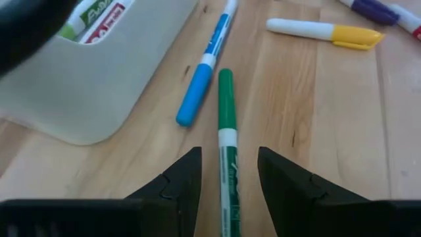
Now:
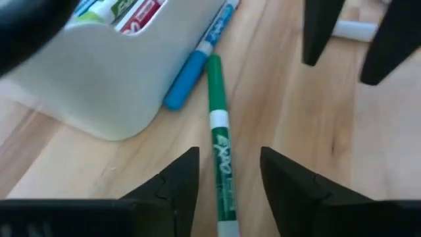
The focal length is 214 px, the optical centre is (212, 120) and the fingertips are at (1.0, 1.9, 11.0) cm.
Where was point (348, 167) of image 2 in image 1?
[307, 156]
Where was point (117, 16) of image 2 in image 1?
[87, 25]
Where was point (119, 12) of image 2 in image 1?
[89, 20]
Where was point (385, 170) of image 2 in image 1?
[339, 159]
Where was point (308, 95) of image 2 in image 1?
[272, 93]
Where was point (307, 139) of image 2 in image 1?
[270, 132]
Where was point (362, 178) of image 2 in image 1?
[320, 165]
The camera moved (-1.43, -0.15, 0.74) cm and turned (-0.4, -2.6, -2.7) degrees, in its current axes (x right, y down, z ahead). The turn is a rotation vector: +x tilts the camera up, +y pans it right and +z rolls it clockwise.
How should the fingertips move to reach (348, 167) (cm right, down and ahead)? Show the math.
Same point in image 1: (307, 156)
Lens distortion: small
With the camera's turn undone = (307, 156) rotated by (0.4, 2.6, 2.7) degrees = (317, 160)
Parallax in x = 317 - 348 = -31 px
Pixels from centre = 317 - 212 = 105 px
Depth = (focal length * move right - pixels from centre * move ahead) / parallax = (214 * (-1.43) - 105 * 0.74) / (-31) = (-306.02 - 77.7) / (-31) = -383.72 / (-31) = 12.4 cm
Right of the camera = (x - centre x) * depth / focal length = (348 - 212) * 12.4 / 214 = 7.9 cm
Down from the camera = (y - centre y) * depth / focal length = (167 - 120) * 12.4 / 214 = 2.7 cm
From the fingertips = (right, down, depth) - fingertips = (7.9, 2.7, 12.4) - (1.0, 1.9, 11.0) = (6.9, 0.8, 1.4) cm
Would closing now pinch that exact spot? no
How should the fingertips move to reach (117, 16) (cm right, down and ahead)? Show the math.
Same point in image 1: (87, 25)
Lens distortion: small
With the camera's turn undone = (87, 25) rotated by (0.4, 2.6, 2.7) degrees = (104, 20)
Parallax in x = 104 - 117 = -13 px
Pixels from centre = 104 - 212 = -108 px
Depth = (focal length * move right - pixels from centre * move ahead) / parallax = (214 * (-1.43) - (-108) * 0.74) / (-13) = (-306.02 - (-79.92)) / (-13) = -226.1 / (-13) = 17.4 cm
Right of the camera ~ -7.8 cm
Down from the camera ~ -8.6 cm
From the fingertips = (right, down, depth) - fingertips = (-7.8, -8.6, 17.4) - (1.0, 1.9, 11.0) = (-8.8, -10.5, 6.4) cm
Would closing now pinch that exact spot? no
